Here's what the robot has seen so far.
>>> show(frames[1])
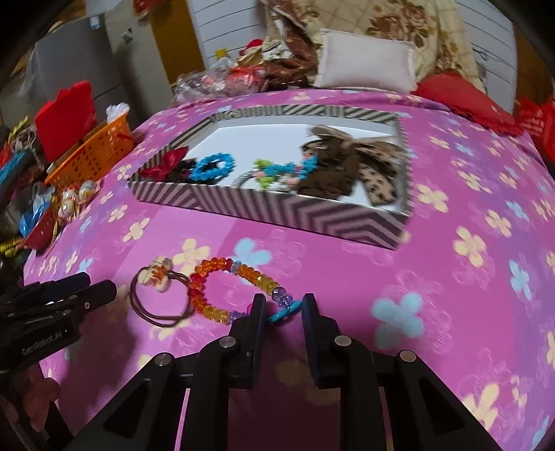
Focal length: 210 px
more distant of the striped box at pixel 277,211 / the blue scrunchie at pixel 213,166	The blue scrunchie
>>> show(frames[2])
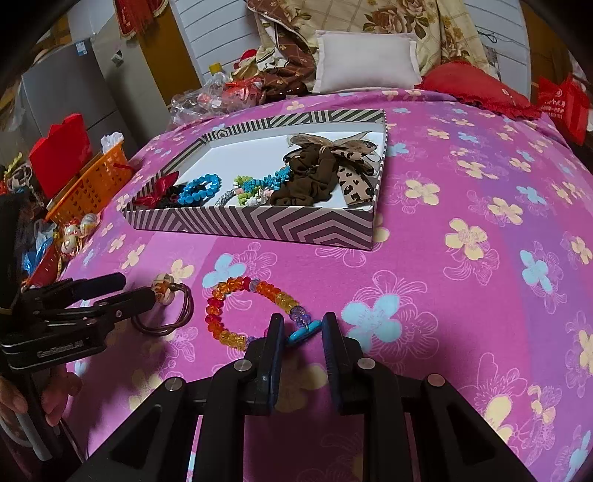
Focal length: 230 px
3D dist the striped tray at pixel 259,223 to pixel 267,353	11 centimetres
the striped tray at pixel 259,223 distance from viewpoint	17 centimetres
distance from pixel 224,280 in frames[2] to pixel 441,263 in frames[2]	16 centimetres
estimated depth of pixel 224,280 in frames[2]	17 centimetres
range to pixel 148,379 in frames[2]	13 centimetres
